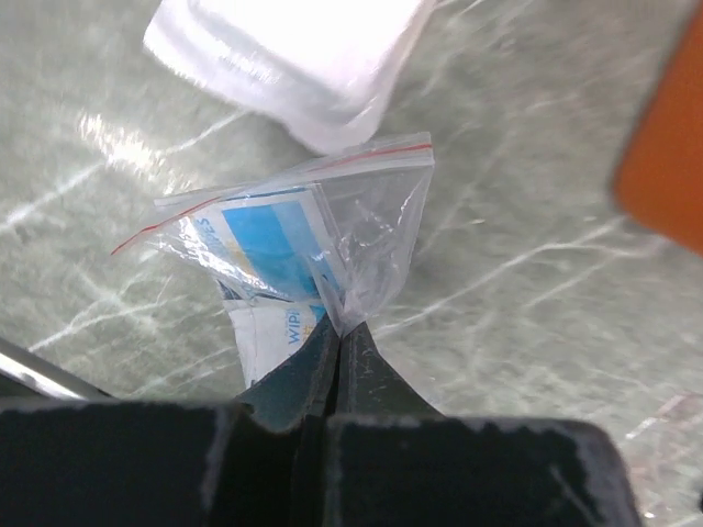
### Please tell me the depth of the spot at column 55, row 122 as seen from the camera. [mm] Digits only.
204

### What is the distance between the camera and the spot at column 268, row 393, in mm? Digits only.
82

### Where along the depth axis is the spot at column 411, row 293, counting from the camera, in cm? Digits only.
25

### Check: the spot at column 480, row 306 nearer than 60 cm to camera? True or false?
true

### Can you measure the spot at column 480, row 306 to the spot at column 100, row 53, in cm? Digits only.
22

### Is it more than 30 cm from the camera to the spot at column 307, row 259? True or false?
false

